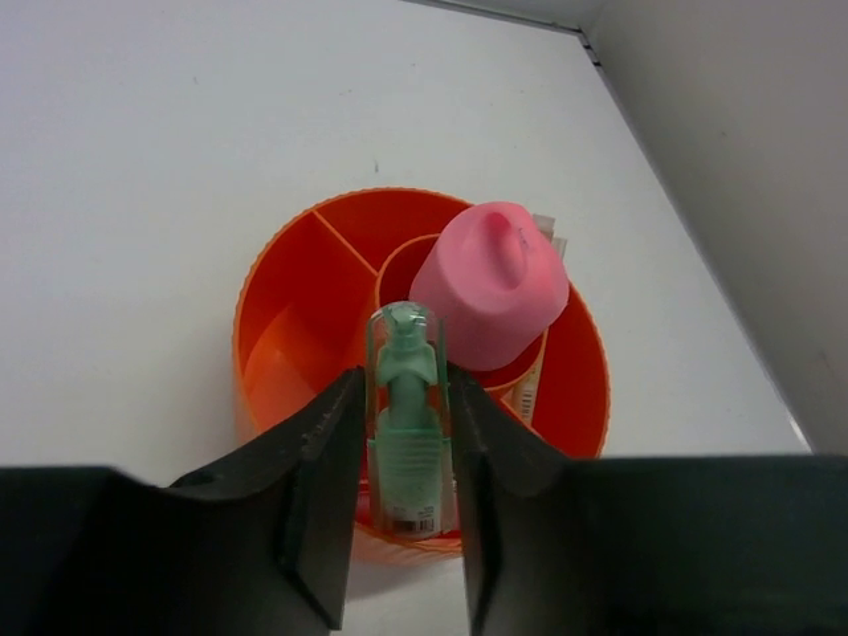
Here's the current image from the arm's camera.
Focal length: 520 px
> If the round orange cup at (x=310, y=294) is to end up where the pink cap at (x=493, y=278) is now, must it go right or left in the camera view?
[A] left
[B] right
[B]
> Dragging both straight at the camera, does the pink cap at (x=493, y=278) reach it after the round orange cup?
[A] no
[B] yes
[A]
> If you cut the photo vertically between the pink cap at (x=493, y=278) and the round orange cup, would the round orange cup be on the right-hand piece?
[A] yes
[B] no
[B]
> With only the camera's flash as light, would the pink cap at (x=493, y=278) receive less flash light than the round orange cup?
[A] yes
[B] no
[B]
